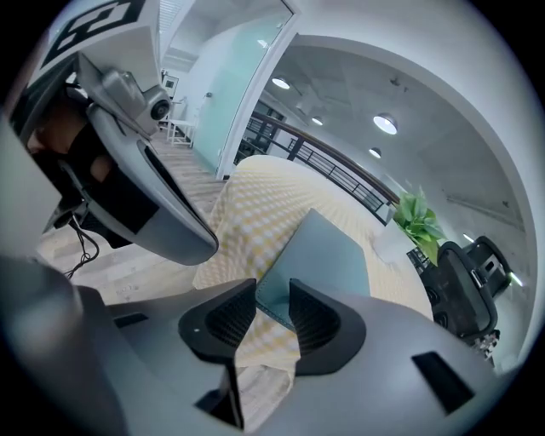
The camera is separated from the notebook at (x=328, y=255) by 17.3 cm.
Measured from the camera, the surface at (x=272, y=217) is 20.2 cm away.
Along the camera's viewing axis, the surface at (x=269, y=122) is 131.7 cm out.
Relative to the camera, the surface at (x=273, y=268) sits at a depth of 12.3 cm.
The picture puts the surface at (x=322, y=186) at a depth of 56.3 cm.
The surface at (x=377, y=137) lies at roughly 359.4 cm from the camera.
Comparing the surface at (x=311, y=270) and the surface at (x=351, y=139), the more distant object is the surface at (x=351, y=139).
